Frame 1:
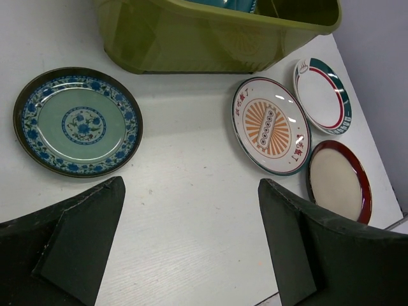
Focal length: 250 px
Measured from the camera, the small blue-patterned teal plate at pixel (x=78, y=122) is 32.5 cm away.
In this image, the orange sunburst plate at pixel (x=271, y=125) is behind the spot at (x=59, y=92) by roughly 17.0 cm.
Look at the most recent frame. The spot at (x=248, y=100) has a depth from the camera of 47.8 cm.
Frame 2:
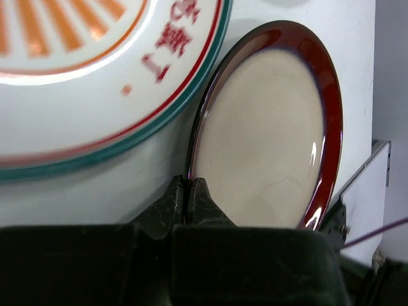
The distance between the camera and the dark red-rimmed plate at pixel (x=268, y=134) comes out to 20.2 cm.
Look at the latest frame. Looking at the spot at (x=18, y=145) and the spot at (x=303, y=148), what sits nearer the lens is the spot at (x=18, y=145).
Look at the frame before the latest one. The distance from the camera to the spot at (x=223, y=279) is 36.6 cm.
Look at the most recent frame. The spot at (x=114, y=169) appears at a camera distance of 13.1 cm.
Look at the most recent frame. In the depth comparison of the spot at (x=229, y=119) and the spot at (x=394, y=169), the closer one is the spot at (x=229, y=119).
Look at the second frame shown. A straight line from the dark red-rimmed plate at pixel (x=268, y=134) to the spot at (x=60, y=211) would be 15.4 cm long.
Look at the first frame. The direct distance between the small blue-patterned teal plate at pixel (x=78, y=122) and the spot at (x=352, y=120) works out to 64.9 cm.
